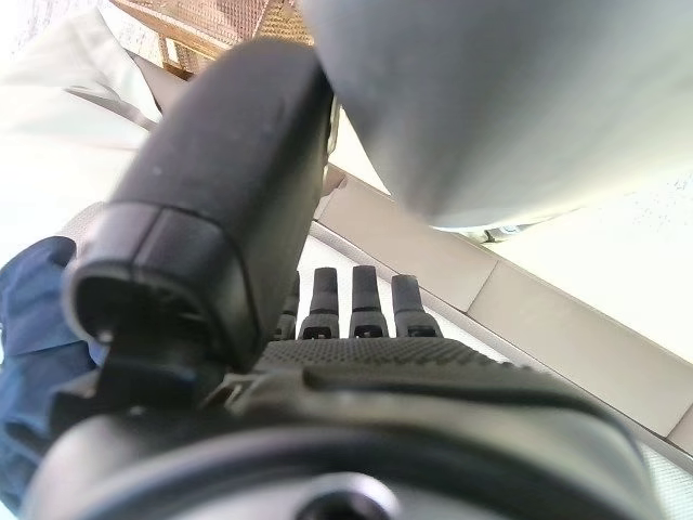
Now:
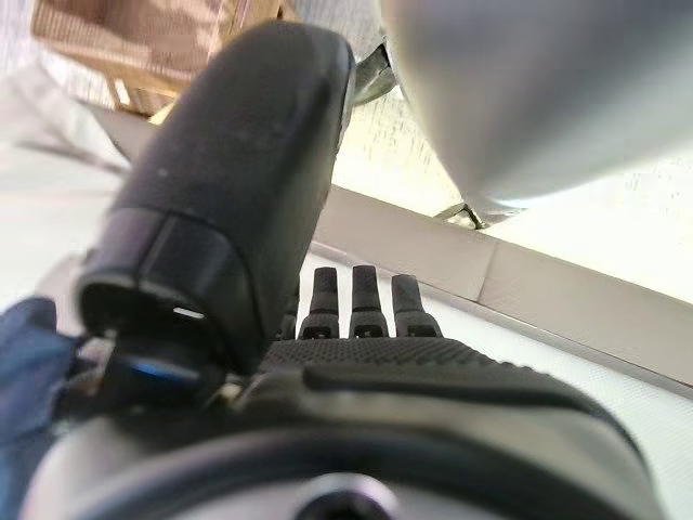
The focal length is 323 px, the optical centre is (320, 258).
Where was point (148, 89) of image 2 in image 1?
[196, 51]
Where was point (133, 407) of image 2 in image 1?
on the gripper
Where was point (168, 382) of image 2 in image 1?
on the gripper
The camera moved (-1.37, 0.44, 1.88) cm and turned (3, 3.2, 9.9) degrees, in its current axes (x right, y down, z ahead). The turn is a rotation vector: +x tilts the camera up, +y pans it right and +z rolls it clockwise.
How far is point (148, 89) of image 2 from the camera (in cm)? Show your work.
In image 1: (196, 51)
Lens distortion: small
Without the rotation = (196, 51) rotated by (-3, -3.2, -9.9) degrees = (146, 95)
Parallax in y = 95 − 89 = 6 px, too small to triangulate
Depth ≈ 65.6 cm
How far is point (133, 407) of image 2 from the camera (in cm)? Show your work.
In image 1: it moves with the camera, so can't triangulate
Depth ≈ 5.0 cm
